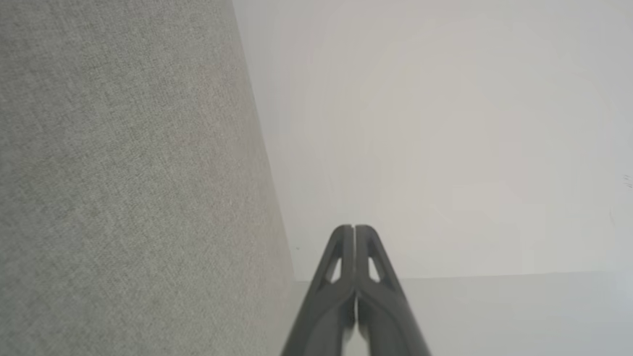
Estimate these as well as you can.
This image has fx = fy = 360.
Q: Camera distance of the surface at [140, 207]?
a: 14.3 inches
b: 8.4 inches
A: b
Q: At what distance from the camera does the surface at [36, 73] appear?
a: 6.4 inches
b: 3.0 inches
A: a
Q: What is the Euclidean distance between the surface at [140, 207] and the surface at [3, 222]?
a: 1.1 inches
b: 1.7 inches
c: 2.9 inches
A: c
Q: What's the z-distance of the surface at [3, 222] from the camera?
a: 11.0 inches
b: 2.9 inches
c: 5.6 inches
d: 21.6 inches
A: c
Q: Estimate the camera's range to the surface at [240, 236].
a: 13.4 inches
b: 27.3 inches
c: 19.1 inches
A: a
Q: Identify whichever of the surface at [43, 61] and the surface at [116, 97] lies farther from the camera.
a: the surface at [116, 97]
b: the surface at [43, 61]
A: a
